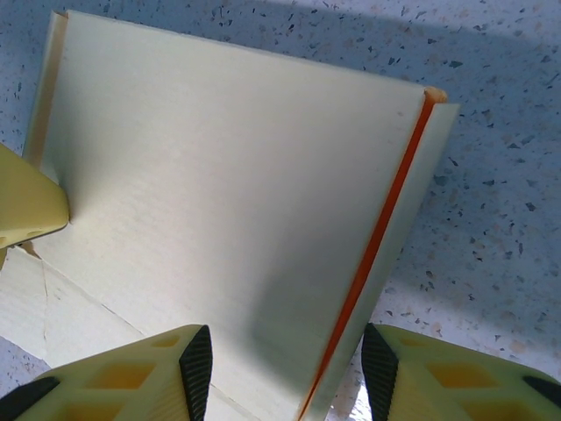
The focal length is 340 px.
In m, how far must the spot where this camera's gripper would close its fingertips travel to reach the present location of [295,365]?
0.012

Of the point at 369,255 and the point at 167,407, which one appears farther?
the point at 369,255

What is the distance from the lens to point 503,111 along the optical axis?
109 mm

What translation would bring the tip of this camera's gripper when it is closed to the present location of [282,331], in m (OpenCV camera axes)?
(-0.001, 0.000, 0.008)

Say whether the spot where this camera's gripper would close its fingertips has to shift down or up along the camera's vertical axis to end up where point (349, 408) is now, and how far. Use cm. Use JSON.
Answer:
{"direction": "down", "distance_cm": 4.1}

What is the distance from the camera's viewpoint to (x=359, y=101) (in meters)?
0.091

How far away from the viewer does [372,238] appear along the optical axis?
3.48 inches

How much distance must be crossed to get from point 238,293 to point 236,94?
6.2 cm

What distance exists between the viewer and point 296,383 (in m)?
0.100

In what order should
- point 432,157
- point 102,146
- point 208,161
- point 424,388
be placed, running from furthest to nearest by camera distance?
point 102,146, point 208,161, point 432,157, point 424,388

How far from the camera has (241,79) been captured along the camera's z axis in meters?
0.106

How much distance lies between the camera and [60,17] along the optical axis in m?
0.136

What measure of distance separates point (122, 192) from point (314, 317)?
84 mm

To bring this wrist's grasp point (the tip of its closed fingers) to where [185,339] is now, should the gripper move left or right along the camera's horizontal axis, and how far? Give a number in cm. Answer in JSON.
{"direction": "left", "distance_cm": 2.4}

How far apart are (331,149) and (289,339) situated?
56mm

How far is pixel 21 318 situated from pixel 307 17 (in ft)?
0.595

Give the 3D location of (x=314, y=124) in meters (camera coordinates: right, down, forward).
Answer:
(0.009, -0.025, 0.096)

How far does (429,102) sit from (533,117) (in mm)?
48

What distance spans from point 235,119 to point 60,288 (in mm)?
106

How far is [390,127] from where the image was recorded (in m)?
0.087

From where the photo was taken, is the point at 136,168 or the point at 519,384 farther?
the point at 136,168

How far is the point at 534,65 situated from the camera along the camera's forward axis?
106 millimetres

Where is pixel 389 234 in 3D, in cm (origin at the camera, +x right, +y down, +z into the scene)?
(2.7, 0.5, 8.7)

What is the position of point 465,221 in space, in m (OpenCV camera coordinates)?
(0.062, 0.002, 0.115)

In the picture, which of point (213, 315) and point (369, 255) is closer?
point (369, 255)

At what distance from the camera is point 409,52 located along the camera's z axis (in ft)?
0.396

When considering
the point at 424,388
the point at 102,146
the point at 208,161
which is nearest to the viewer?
the point at 424,388
